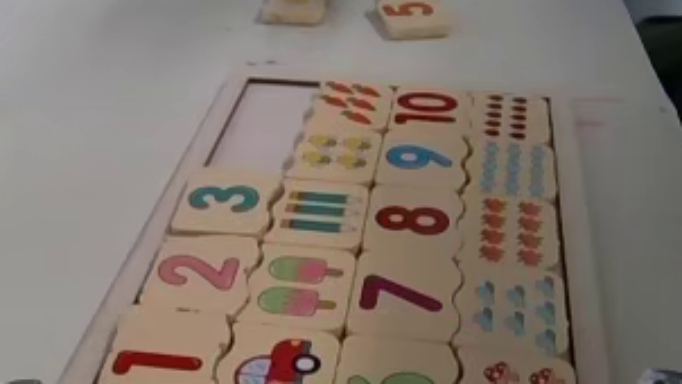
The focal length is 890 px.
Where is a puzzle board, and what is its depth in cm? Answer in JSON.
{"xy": [348, 308], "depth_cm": 23.0}
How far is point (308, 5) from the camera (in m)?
0.40
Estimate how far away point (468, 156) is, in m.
0.29
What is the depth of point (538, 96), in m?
0.33
